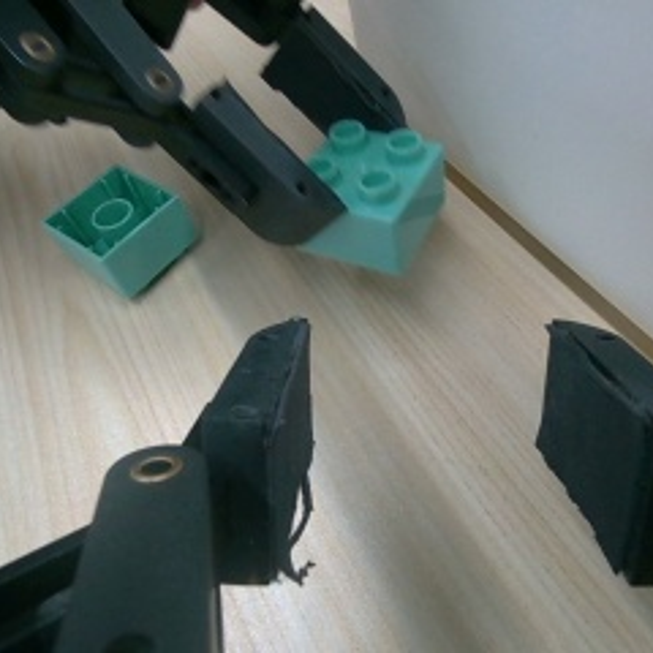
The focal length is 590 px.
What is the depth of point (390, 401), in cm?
16.0
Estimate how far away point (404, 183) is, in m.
0.153
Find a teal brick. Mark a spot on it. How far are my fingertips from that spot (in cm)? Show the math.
Where the fingertips would meet: at (423, 360), depth ≈ 11.2 cm
Teal brick: at (123, 229), depth ≈ 18.2 cm
Ahead = object depth - fingertip depth = 18.2 - 11.2 = 7.0 cm
Right of the fingertips ≈ -8.7 cm
Down from the fingertips ≈ -3.6 cm
Total distance = sqrt(ahead^2 + right^2 + down^2) = sqrt(7.0^2 + (-8.7)^2 + (-3.6)^2) = 11.7 cm
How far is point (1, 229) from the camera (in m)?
0.216
